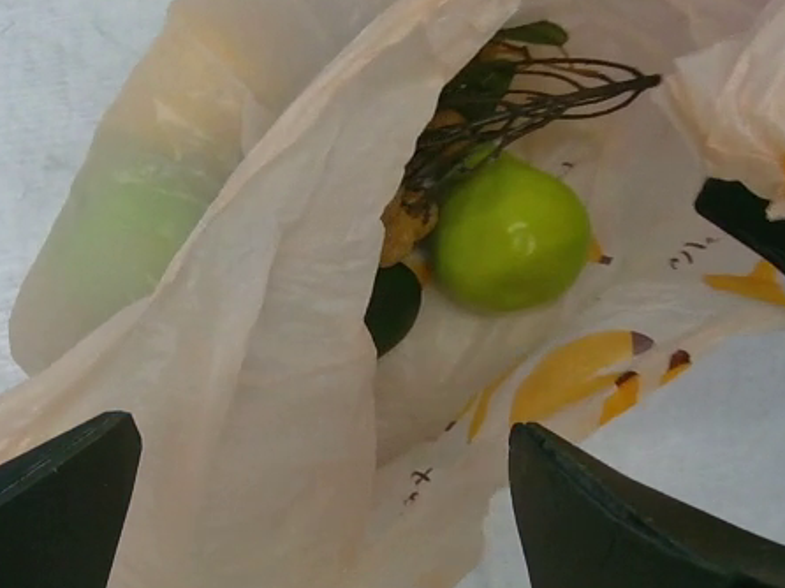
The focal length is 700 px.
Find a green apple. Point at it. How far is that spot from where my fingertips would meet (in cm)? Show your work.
Where the fingertips would meet: at (319, 434), depth ≈ 14.9 cm
Green apple: at (509, 236), depth ≈ 29.8 cm
Ahead = object depth - fingertip depth = 29.8 - 14.9 = 14.9 cm
Right of the fingertips ≈ 7.7 cm
Down from the fingertips ≈ -6.8 cm
Distance = √(ahead² + right² + down²) = √(14.9² + 7.7² + (-6.8)²) = 18.1 cm
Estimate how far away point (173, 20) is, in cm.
33.4
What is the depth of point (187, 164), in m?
0.326
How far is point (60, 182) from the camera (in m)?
0.347
